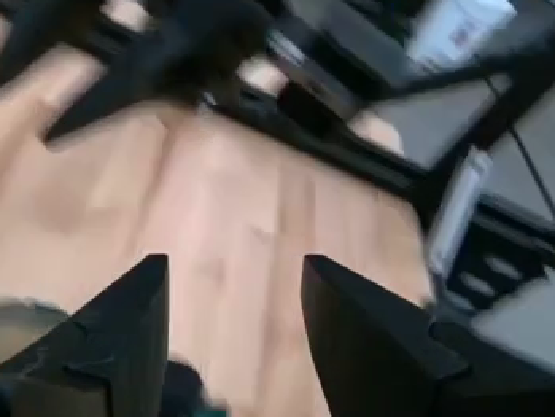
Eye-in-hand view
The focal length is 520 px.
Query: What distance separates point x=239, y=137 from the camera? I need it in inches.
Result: 24.7 in
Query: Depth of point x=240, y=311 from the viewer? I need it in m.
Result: 0.452 m
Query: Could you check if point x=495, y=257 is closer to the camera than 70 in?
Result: yes
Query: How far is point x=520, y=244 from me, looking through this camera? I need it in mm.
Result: 751 mm
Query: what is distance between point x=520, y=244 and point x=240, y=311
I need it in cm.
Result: 46.5 cm
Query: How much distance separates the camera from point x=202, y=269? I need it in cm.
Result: 46.0 cm
